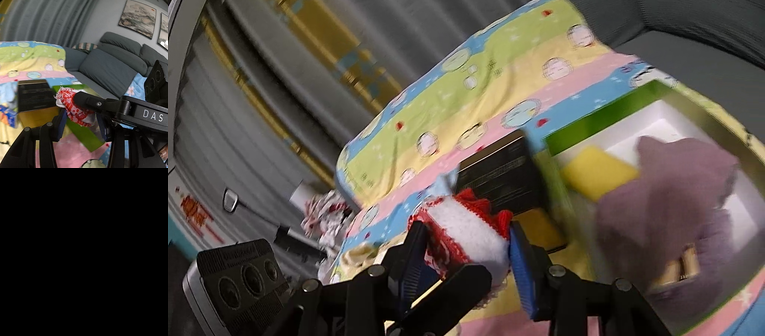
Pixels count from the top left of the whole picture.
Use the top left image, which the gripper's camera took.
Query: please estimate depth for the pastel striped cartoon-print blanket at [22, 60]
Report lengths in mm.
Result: 424 mm
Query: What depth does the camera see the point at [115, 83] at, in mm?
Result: 683 mm
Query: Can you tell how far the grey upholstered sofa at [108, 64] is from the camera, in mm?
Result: 765 mm
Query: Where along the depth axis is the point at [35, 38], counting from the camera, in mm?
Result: 758 mm
